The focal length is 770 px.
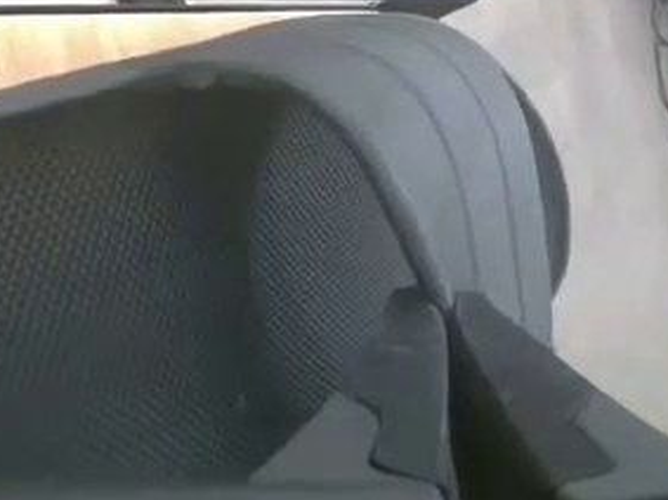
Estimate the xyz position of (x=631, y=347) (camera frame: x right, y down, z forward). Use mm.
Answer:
(800, 262, 2072)

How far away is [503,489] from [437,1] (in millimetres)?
412

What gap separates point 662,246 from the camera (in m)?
2.225

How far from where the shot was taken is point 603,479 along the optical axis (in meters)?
0.061

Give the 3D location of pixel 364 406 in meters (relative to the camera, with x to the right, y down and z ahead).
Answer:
(0.003, 0.015, 0.073)

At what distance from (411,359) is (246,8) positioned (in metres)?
0.298

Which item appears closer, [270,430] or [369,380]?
[369,380]

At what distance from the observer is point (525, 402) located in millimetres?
74

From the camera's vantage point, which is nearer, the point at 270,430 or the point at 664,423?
the point at 270,430

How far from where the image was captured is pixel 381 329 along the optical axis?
0.094m

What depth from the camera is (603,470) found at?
6.3 cm

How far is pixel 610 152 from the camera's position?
209.6 cm

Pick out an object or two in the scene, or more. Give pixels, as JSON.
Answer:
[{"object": "black slide", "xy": [79, 237]}]

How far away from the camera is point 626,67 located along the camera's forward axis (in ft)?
7.200

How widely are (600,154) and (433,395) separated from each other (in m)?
2.134

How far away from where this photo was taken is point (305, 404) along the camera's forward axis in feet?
0.543
